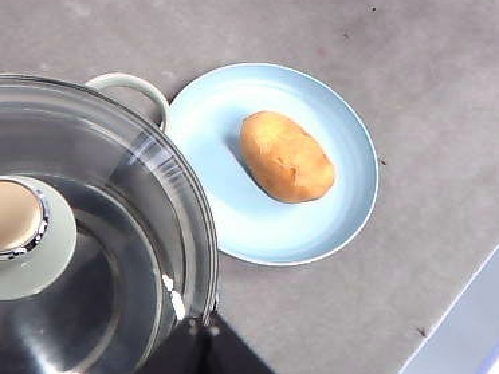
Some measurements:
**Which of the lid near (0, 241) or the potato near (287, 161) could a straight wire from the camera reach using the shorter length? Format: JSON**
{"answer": "the lid"}

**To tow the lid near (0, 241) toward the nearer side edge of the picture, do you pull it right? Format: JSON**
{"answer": "no"}

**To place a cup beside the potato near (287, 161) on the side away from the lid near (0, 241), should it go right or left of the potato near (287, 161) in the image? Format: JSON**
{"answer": "right"}

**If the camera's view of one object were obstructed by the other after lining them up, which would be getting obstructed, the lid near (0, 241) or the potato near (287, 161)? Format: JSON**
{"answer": "the potato"}

